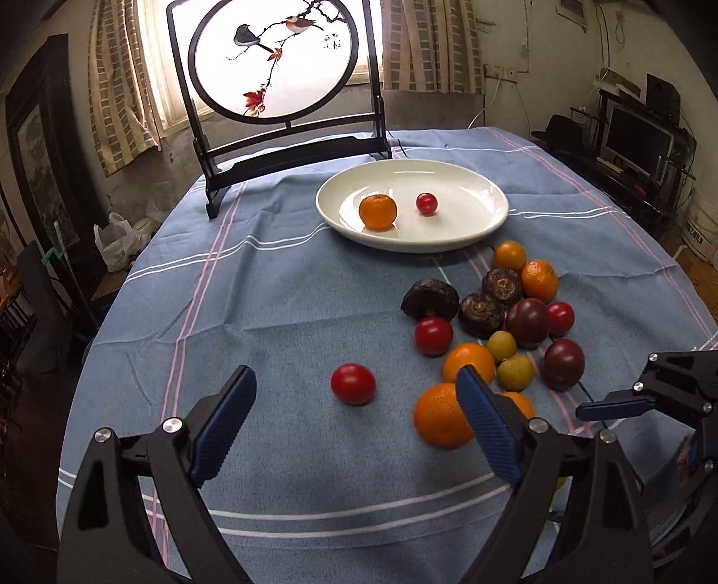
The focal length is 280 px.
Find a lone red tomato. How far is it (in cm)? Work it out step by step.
Position in the image: (353, 383)
Edge pixels: (330, 384), (376, 384)
Span in pixels = 376 - 330 = 46 px
Real span: about 3.2 cm
Depth = focal length * real span / span in pixels = 280 * 3.2 / 46 = 19.5 cm
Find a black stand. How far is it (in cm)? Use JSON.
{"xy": [274, 63], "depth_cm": 33.4}
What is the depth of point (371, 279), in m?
0.276
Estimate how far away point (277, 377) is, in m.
0.208
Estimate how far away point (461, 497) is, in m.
0.129
